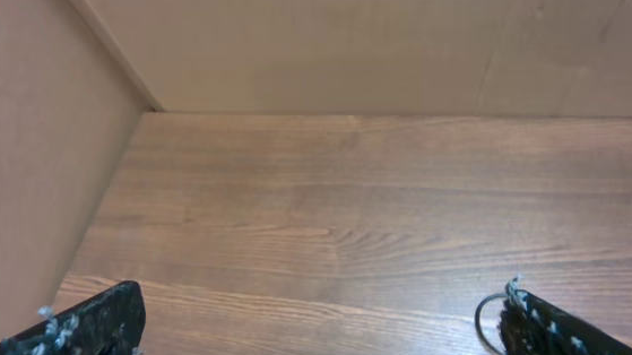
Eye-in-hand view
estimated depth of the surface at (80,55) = 0.72 m
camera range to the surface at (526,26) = 0.53 m
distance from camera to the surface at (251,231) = 0.66 m
